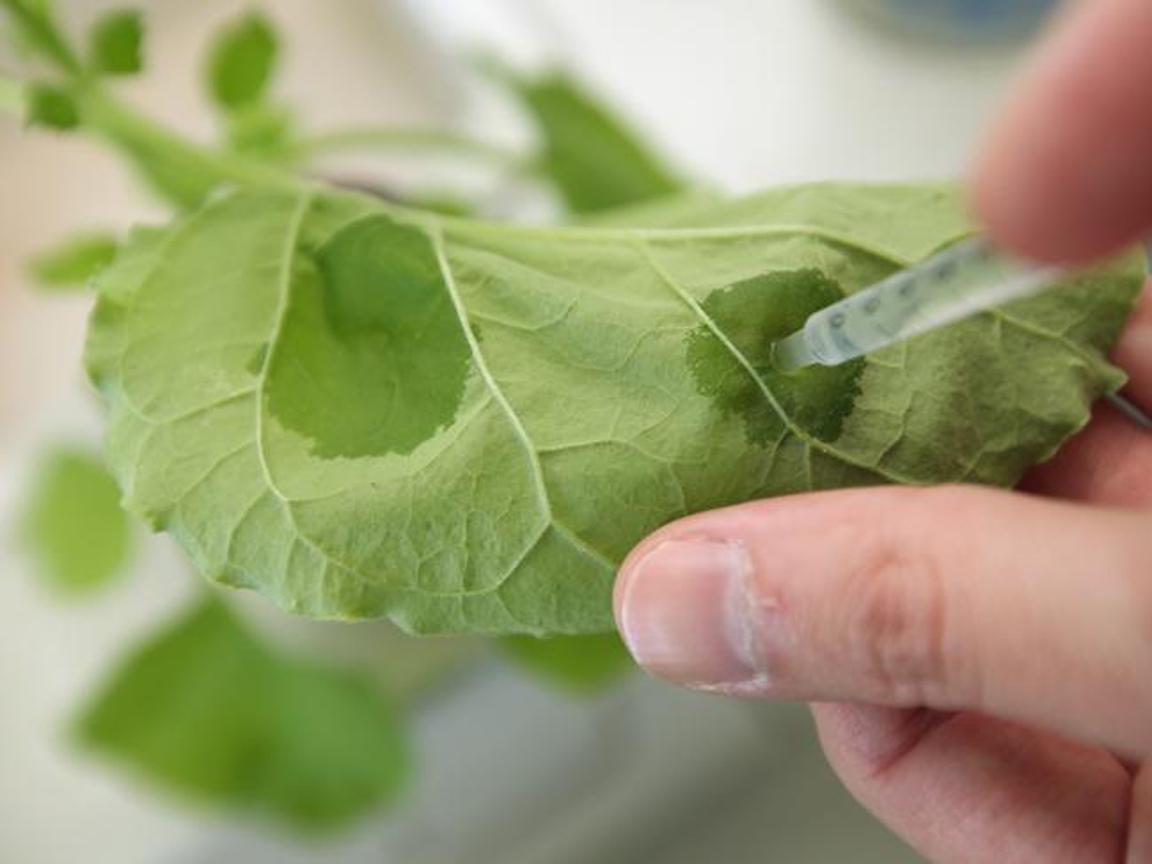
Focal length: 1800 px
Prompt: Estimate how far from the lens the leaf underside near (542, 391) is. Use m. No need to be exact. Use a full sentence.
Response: The estimated depth of the leaf underside near (542, 391) from the camera is 0.18 m.

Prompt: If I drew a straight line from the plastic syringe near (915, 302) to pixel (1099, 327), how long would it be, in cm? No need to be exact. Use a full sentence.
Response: The distance of the plastic syringe near (915, 302) from pixel (1099, 327) is about 3 cm.

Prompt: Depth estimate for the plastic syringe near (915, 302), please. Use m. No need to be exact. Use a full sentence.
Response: The plastic syringe near (915, 302) appears at a camera distance of 0.17 m.

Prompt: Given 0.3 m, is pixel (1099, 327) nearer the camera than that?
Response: Yes

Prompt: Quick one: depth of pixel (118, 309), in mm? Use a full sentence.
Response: The distance between the lens and pixel (118, 309) is 184 mm.

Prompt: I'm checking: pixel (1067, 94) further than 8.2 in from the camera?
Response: No

